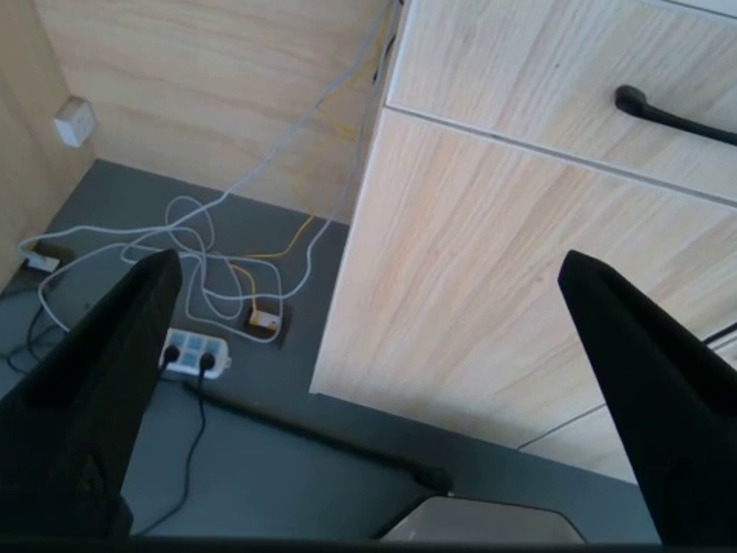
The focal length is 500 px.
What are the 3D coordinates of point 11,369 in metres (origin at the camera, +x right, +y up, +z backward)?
(-0.667, -0.174, -0.911)

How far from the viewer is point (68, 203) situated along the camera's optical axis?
1.102 meters

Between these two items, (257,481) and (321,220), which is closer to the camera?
(257,481)

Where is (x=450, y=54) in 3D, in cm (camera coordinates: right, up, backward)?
(5.7, 15.6, -36.3)

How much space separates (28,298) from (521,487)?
104.2 cm

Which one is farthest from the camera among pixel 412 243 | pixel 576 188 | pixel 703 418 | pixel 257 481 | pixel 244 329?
pixel 244 329

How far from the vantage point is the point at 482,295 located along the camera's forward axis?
1.963 feet

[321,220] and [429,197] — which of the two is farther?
[321,220]

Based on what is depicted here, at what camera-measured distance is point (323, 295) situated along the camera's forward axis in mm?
1132

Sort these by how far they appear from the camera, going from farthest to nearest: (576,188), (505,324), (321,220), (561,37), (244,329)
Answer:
(321,220) > (244,329) > (505,324) > (576,188) > (561,37)

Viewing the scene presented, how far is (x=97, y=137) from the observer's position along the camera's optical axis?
113.1 centimetres

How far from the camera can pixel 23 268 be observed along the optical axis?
1.012m

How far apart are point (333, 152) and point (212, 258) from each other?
13.83 inches

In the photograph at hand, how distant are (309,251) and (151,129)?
1.423 feet

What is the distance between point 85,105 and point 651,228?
1.077 metres

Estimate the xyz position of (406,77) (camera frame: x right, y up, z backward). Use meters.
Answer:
(0.028, 0.148, -0.384)

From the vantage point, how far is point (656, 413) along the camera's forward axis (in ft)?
0.301

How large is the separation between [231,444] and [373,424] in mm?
275

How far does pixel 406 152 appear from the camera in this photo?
44.3 cm

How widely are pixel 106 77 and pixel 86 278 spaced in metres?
0.408

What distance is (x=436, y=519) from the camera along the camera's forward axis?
77.6 centimetres

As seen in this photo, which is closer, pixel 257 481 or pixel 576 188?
pixel 576 188

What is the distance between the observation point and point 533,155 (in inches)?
16.63
